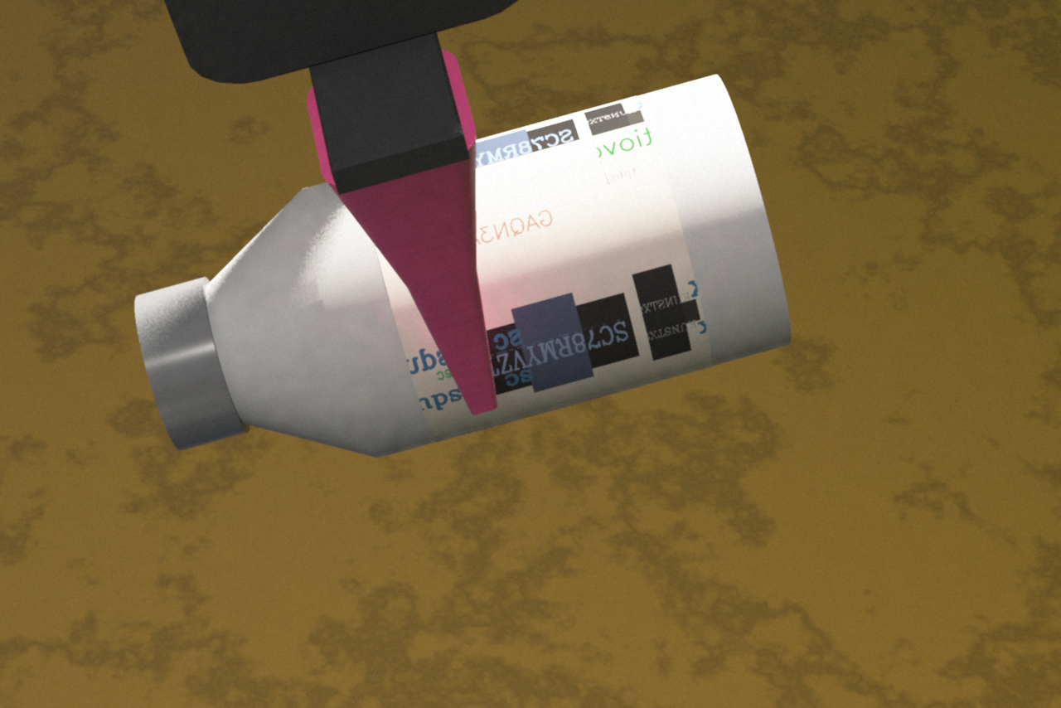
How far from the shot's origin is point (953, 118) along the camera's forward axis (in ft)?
7.72

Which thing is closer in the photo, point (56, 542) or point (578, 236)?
point (578, 236)

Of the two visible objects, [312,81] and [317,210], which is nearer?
[312,81]

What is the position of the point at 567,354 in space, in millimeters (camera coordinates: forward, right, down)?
(470, 7, 0)

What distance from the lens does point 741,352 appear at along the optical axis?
483 millimetres

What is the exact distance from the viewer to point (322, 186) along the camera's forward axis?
483mm

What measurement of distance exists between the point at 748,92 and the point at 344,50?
198.8 cm

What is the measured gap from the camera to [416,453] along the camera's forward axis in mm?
2040

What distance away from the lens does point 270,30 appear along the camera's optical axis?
0.39 meters

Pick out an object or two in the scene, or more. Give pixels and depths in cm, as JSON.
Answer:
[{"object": "bottle", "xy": [565, 277], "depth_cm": 46.4}]

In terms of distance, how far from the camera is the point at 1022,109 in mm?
2367

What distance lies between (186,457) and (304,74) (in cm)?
47.0

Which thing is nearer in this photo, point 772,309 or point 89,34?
point 772,309

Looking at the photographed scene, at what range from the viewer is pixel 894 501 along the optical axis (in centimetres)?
202.7

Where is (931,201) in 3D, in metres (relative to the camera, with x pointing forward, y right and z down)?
(2.274, 0.345, -0.132)

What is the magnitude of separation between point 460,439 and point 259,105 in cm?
43.4

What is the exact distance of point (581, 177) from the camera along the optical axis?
0.47 meters

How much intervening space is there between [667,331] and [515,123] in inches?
73.32
